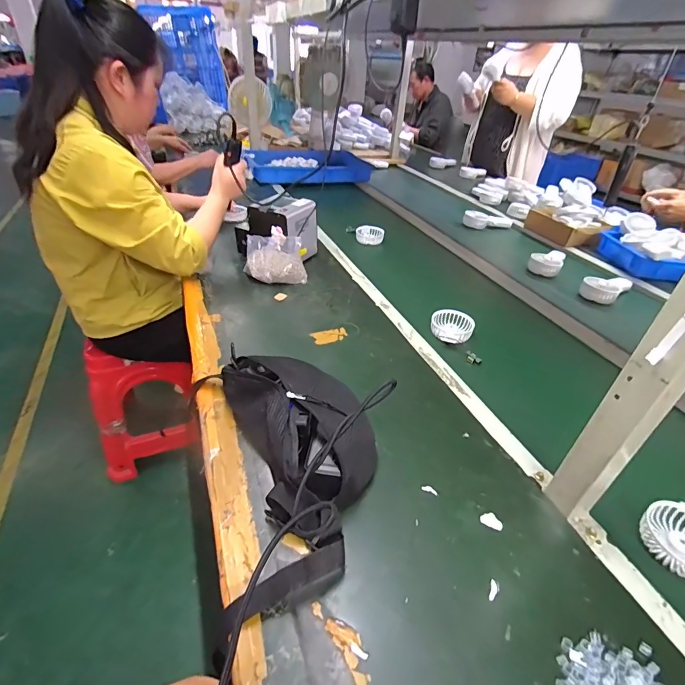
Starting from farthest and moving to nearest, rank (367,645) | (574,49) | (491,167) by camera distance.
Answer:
(491,167), (574,49), (367,645)

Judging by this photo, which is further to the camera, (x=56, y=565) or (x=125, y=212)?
(x=56, y=565)

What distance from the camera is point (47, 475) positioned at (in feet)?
4.020

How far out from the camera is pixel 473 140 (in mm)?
1953

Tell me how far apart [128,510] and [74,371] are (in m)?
0.732

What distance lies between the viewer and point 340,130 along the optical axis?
218.8cm

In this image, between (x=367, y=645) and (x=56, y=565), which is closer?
(x=367, y=645)

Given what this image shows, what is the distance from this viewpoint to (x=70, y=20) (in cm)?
73.7

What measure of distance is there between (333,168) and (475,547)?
1607 millimetres

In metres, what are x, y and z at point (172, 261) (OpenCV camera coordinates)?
(-0.381, -0.182, 0.863)

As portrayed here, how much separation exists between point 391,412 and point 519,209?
1230 mm

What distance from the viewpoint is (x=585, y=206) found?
4.668ft

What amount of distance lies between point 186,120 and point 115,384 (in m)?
2.048

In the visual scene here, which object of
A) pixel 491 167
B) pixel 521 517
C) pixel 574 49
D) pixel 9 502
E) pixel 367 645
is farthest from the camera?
pixel 491 167

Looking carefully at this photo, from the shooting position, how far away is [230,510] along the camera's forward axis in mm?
471

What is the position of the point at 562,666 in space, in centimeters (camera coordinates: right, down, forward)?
(20.4, 30.1, 35.8)

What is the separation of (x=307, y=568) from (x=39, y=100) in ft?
3.212

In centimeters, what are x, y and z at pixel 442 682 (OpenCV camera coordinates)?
(9.0, 30.5, 34.5)

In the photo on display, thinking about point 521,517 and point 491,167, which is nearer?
point 521,517

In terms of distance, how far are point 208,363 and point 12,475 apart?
1029mm

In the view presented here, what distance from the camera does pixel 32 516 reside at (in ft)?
3.670

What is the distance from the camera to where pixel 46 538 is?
1.075 meters

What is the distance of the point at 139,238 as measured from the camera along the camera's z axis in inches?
32.75
